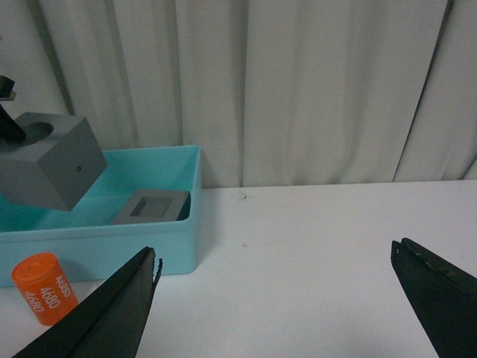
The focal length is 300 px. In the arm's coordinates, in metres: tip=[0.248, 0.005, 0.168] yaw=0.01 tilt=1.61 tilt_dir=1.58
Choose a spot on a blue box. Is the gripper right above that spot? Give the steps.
Blue box: pixel (92, 247)
Spot straight below the gripper: below the image
Gap right in the image: about -0.206 m
Gap up in the image: about 0.221 m
Image right, in the arm's axes = (cos(yaw), sin(yaw)) = (cos(0.01), sin(0.01)) = (1.000, 0.010)
Image up, in the arm's axes = (-sin(yaw), cos(yaw)) = (-0.010, 1.000)
Move = gap right * image right + gap up * image up = -0.206 * (1.000, 0.010) + 0.221 * (-0.010, 1.000) = (-0.208, 0.219) m
Goal = tip + move = (0.248, 0.005) + (-0.208, 0.219) = (0.040, 0.224) m
Length of the move = sqrt((-0.208)^2 + 0.219^2) = 0.302 m
Lined up (within 0.02 m)? 0.302 >= 0.02, so no
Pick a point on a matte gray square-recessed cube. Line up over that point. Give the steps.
Matte gray square-recessed cube: pixel (147, 205)
Spot straight below the gripper: below the image
Gap right in the image: about -0.153 m
Gap up in the image: about 0.307 m
Image right, in the arm's axes = (cos(yaw), sin(yaw)) = (cos(0.01), sin(0.01)) = (1.000, 0.010)
Image up, in the arm's axes = (-sin(yaw), cos(yaw)) = (-0.010, 1.000)
Move = gap right * image right + gap up * image up = -0.153 * (1.000, 0.010) + 0.307 * (-0.010, 1.000) = (-0.156, 0.305) m
Goal = tip + move = (0.248, 0.005) + (-0.156, 0.305) = (0.092, 0.310) m
Length of the move = sqrt((-0.156)^2 + 0.305^2) = 0.343 m
Lined up before moving (within 0.02 m)? 0.343 >= 0.02, so no
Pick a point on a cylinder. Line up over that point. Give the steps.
Cylinder: pixel (39, 276)
Spot straight below the gripper: below the image
Gap right in the image: about -0.236 m
Gap up in the image: about 0.162 m
Image right, in the arm's axes = (cos(yaw), sin(yaw)) = (cos(0.01), sin(0.01)) = (1.000, 0.010)
Image up, in the arm's axes = (-sin(yaw), cos(yaw)) = (-0.010, 1.000)
Move = gap right * image right + gap up * image up = -0.236 * (1.000, 0.010) + 0.162 * (-0.010, 1.000) = (-0.238, 0.160) m
Goal = tip + move = (0.248, 0.005) + (-0.238, 0.160) = (0.010, 0.165) m
Length of the move = sqrt((-0.238)^2 + 0.160^2) = 0.287 m
Lined up before moving (within 0.02 m)? 0.287 >= 0.02, so no
